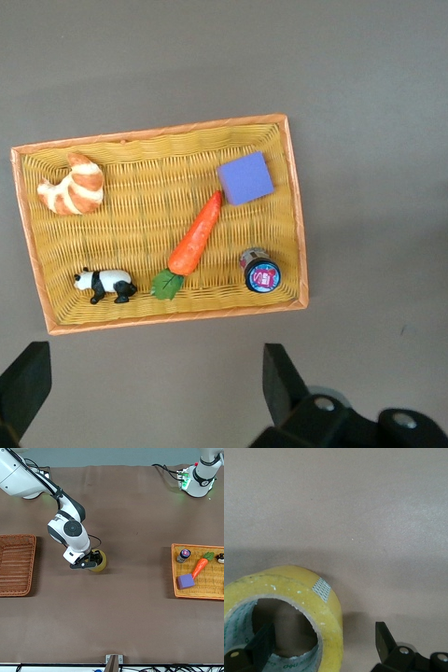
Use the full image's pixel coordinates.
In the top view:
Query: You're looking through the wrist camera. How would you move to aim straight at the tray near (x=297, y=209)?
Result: 17.6cm right, 5.8cm up
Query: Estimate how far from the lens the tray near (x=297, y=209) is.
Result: 51.0cm
